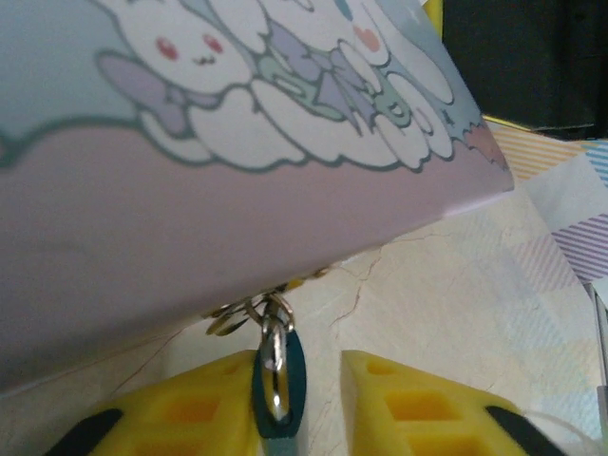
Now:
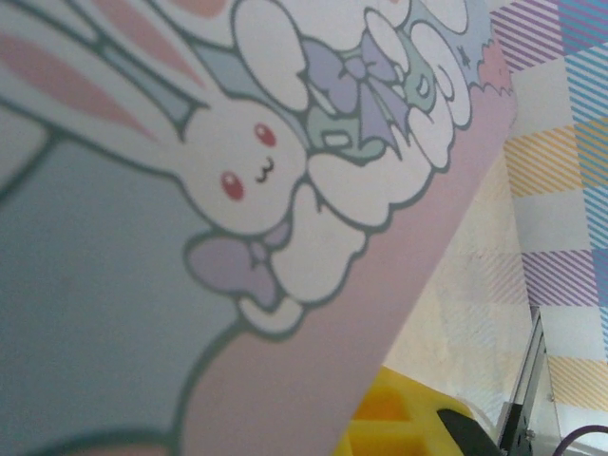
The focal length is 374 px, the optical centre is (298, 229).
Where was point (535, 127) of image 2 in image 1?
hidden
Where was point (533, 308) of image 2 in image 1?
[586, 286]
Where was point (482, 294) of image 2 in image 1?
[526, 271]
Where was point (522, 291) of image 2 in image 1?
[566, 267]
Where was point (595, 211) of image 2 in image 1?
[606, 169]
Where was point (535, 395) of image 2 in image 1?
out of view
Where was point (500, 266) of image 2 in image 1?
[533, 243]
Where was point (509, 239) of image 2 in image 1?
[533, 218]
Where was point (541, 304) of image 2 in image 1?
[593, 279]
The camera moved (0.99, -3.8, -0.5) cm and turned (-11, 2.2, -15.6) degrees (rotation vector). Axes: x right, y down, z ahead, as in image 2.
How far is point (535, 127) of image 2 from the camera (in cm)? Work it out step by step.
Same point in image 1: hidden, so can't triangulate
Estimated depth ≈ 51.7 cm
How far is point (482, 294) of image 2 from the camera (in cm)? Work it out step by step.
Same point in image 1: (526, 271)
Lens distortion: small
With the camera's turn undone = (526, 271) rotated by (11, -2.2, 15.6) degrees = (494, 255)
Shift in y = 255 - 294 = -39 px
Pixels from centre = 255 - 229 = 26 px
Depth = (focal length × move down - pixels from centre × move ahead) / shift = (374 × (-3.8) - 26 × (-0.5)) / (-39) = (-1421.2 - (-13)) / (-39) = -1408.2 / (-39) = 36.1 cm
